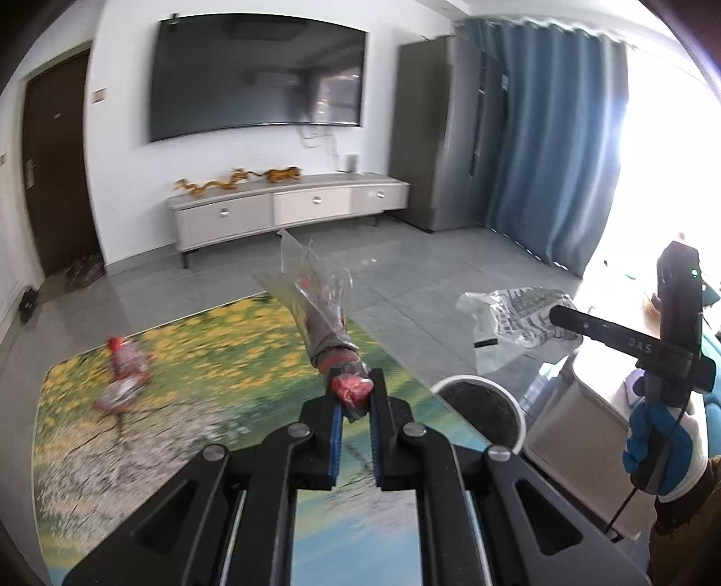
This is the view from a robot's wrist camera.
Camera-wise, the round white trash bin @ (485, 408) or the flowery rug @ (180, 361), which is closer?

the flowery rug

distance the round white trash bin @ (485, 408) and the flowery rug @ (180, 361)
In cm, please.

approximately 66 centimeters

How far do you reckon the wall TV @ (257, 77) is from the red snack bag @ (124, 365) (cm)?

approximately 187 centimeters

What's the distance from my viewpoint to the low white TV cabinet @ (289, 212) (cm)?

approximately 171 centimeters

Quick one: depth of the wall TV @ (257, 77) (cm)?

approximately 125 centimeters

